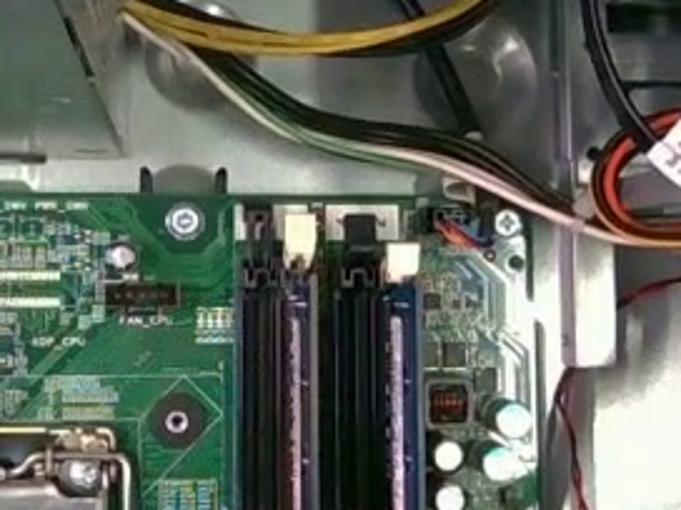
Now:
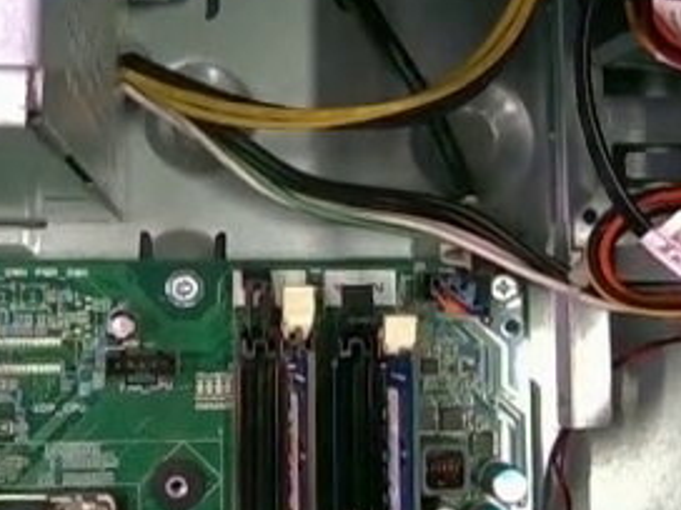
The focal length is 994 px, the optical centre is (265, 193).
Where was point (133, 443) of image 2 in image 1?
[134, 378]
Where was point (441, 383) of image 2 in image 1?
[445, 319]
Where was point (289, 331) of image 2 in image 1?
[290, 260]
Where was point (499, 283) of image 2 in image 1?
[503, 218]
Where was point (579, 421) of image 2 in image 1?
[583, 360]
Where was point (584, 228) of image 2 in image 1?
[588, 165]
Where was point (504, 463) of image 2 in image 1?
[508, 399]
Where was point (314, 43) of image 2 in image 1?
out of view
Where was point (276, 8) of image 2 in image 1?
out of view
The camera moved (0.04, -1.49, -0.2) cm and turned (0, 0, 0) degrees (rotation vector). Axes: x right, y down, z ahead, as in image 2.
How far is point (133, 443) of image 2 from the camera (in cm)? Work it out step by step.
Same point in image 1: (134, 378)
Lens distortion: small
With the camera's turn undone = (134, 378) rotated by (0, 0, 0) degrees = (134, 378)
Parallax in y = 378 - 443 = -65 px
Pixels from centre = 378 - 193 = 185 px
Depth = (focal length * move down - pixels from centre * move ahead) / parallax = (994 * (-1.49) - 185 * (-0.2)) / (-65) = (-1481.06 - (-37)) / (-65) = -1444.06 / (-65) = 22.2 cm
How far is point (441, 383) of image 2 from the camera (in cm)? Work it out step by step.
Same point in image 1: (445, 319)
Lens distortion: small
With the camera's turn undone = (445, 319) rotated by (0, 0, 0) degrees = (445, 319)
Parallax in y = 319 - 383 = -64 px
Pixels from centre = 319 - 193 = 126 px
Depth = (focal length * move down - pixels from centre * move ahead) / parallax = (994 * (-1.49) - 126 * (-0.2)) / (-64) = (-1481.06 - (-25.2)) / (-64) = -1455.86 / (-64) = 22.7 cm
